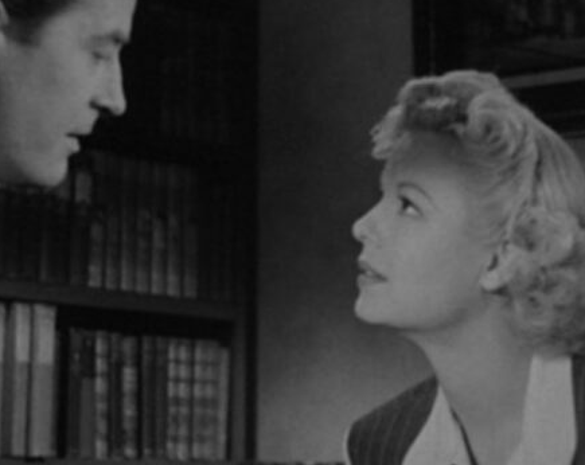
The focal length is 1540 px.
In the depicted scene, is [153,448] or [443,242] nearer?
[443,242]

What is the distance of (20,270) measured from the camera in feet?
9.47

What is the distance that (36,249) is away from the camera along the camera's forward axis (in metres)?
2.92

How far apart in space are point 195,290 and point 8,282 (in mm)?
494

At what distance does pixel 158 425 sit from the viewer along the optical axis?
306 centimetres

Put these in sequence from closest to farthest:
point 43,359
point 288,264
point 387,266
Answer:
1. point 387,266
2. point 43,359
3. point 288,264

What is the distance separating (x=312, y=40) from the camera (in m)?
3.46

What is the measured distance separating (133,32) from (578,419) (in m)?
1.74

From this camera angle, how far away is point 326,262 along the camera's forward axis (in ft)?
11.1

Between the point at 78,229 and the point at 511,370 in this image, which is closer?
the point at 511,370

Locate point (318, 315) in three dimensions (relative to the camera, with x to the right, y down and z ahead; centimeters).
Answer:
(6, 18, 336)

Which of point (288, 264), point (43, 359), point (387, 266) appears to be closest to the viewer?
point (387, 266)

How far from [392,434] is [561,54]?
138 centimetres

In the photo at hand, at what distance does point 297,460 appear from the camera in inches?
131

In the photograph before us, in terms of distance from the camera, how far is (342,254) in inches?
132

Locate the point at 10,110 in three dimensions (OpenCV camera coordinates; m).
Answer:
(-0.28, -0.12, 1.55)

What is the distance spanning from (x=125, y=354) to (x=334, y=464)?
1.51 ft

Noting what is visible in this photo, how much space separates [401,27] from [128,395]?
3.27ft

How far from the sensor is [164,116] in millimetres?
3218

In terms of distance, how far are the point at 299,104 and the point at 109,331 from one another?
691mm

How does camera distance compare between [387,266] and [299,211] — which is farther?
[299,211]

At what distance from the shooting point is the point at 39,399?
2.86 m

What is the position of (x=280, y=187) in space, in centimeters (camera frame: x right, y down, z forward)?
(-3, -10, 345)
